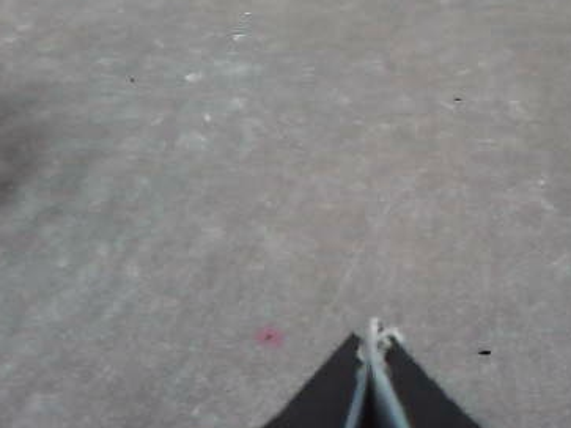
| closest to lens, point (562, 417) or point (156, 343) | Point (562, 417) |
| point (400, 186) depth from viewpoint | 15.5 in |
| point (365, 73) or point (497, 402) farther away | Point (365, 73) |
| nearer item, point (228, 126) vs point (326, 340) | Point (326, 340) |
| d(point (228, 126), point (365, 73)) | 5.0 in |
